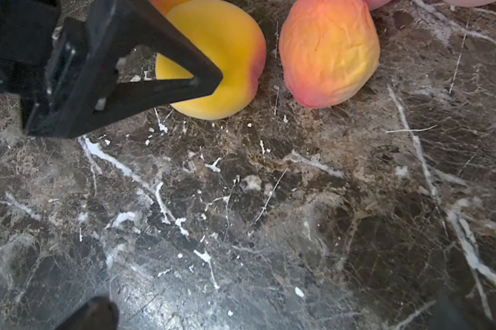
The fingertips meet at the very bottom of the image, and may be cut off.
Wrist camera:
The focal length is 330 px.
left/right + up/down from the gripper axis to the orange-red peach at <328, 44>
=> right 3.1 cm and up 3.5 cm
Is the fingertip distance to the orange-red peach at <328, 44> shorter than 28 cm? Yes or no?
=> yes
